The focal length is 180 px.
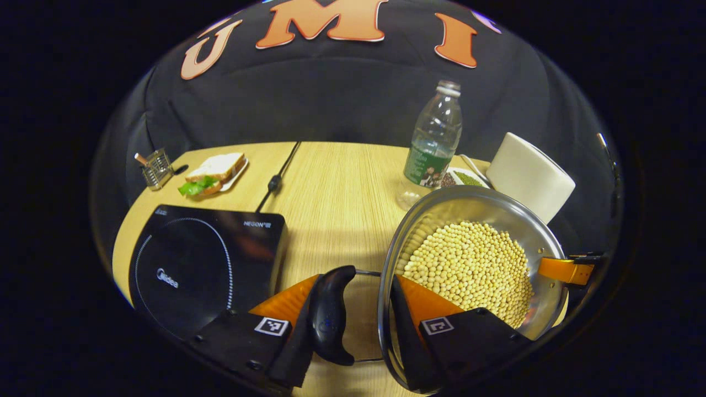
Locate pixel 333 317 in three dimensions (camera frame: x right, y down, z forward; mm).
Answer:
(-12, 81, 82)

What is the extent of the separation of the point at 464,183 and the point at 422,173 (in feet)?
0.593

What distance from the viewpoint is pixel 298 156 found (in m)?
0.392

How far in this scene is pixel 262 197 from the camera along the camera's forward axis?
0.278 metres

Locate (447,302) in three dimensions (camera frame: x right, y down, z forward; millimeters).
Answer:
(61, 76, 82)

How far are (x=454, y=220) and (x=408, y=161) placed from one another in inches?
4.54

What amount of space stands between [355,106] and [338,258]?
40.4 centimetres

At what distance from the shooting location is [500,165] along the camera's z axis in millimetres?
304

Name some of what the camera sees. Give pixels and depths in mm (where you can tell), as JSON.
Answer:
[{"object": "sandwich plate", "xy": [215, 171], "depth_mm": 265}, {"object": "plastic bottle", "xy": [433, 148], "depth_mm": 202}, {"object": "black induction cooktop", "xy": [204, 264]}, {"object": "small metal rack", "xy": [157, 169]}, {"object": "steel pot", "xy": [513, 221]}]

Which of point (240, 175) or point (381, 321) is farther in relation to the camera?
point (240, 175)

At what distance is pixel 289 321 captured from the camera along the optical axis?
68 millimetres

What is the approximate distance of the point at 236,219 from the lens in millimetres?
177

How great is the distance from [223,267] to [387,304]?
0.156 metres

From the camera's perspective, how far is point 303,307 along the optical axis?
86mm

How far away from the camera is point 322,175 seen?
340 mm

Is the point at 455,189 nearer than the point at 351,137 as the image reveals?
Yes

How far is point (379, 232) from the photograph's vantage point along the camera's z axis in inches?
9.74

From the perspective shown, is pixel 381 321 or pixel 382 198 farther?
pixel 382 198
